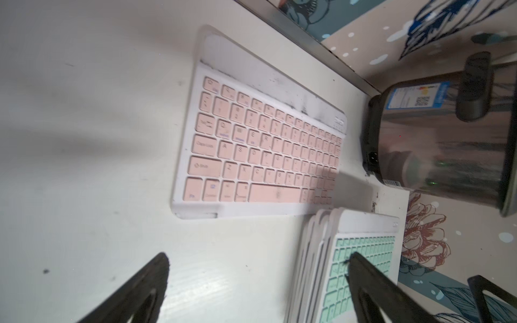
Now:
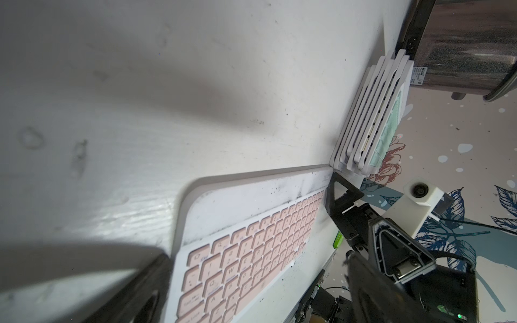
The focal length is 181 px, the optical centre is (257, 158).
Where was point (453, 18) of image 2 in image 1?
[405, 139]
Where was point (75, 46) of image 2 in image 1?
out of view
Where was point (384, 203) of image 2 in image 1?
[440, 294]
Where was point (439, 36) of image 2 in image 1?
[398, 155]
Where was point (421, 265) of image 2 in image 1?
out of view
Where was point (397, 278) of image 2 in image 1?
out of view
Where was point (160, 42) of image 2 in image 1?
out of view
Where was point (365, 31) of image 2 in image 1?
[270, 226]
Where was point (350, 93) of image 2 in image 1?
[279, 270]
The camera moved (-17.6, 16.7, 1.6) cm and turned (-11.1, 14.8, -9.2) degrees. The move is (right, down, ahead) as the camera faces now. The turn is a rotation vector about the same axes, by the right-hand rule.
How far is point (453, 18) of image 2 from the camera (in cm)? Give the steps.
Same point in image 1: (405, 139)
Lens distortion: small, but non-square pixels can throw off triangulation
Depth by eye ≈ 30.7 cm
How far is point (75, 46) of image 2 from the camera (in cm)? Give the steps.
Same point in image 1: out of view, so can't triangulate
Depth by eye ≈ 4.8 cm
